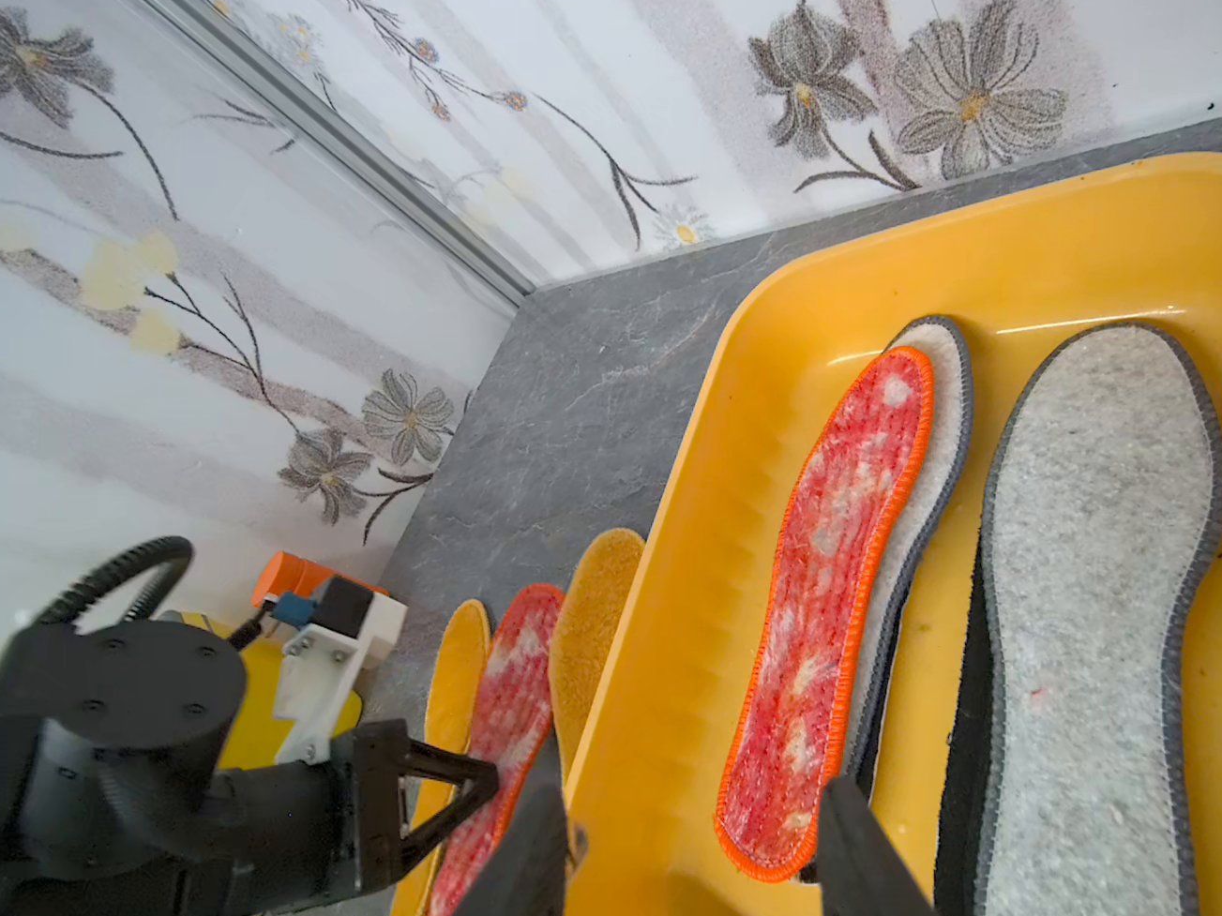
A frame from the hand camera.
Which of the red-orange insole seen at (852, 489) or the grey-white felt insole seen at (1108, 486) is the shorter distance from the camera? The grey-white felt insole.
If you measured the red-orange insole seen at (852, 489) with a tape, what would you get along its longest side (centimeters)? Approximately 24cm.
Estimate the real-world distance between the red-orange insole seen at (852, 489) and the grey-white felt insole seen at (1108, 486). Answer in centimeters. Approximately 11cm.
